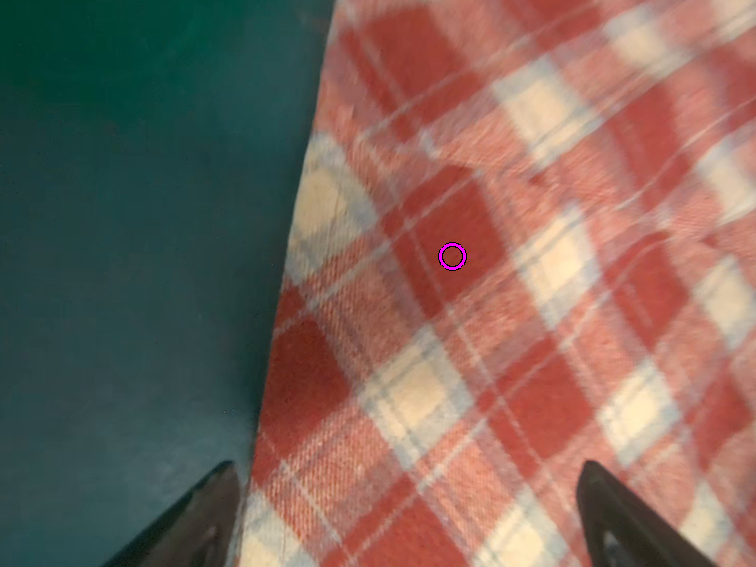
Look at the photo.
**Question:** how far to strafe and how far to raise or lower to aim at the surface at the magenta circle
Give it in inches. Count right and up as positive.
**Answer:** 0.9, 0.9

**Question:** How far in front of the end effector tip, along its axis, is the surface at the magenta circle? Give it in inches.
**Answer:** 3.8

